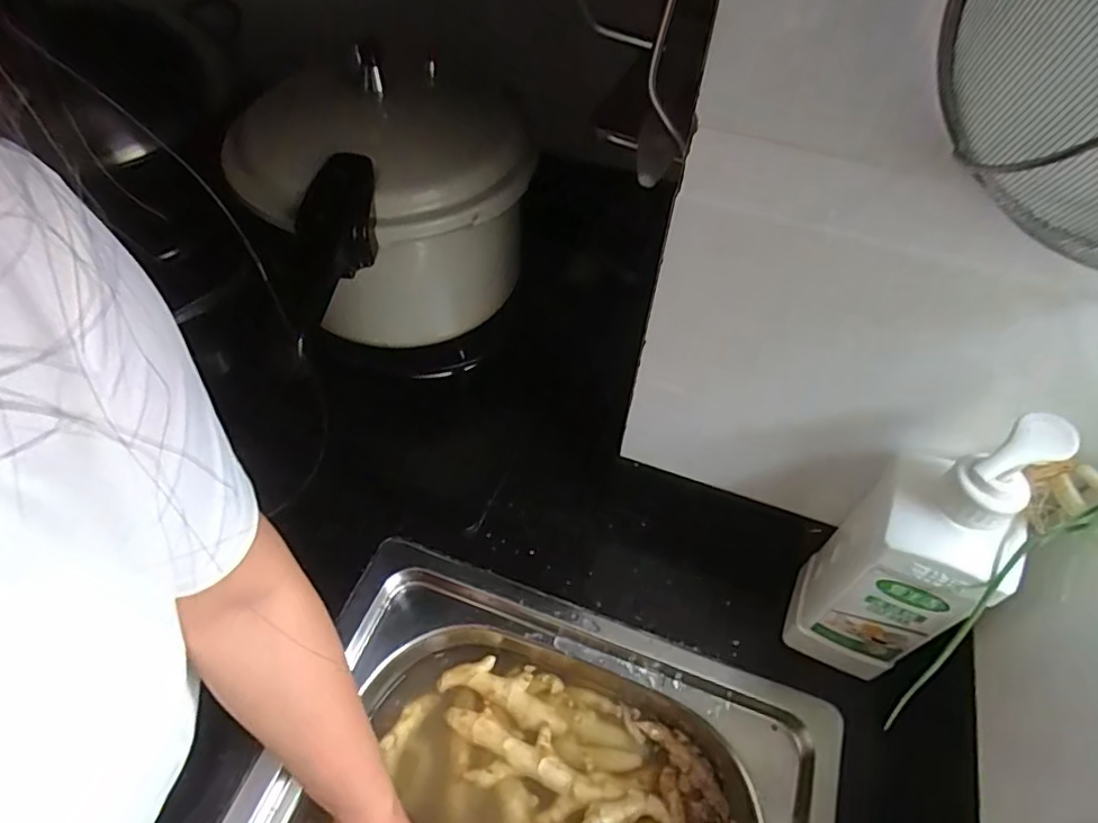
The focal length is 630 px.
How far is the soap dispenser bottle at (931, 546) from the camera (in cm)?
43.0
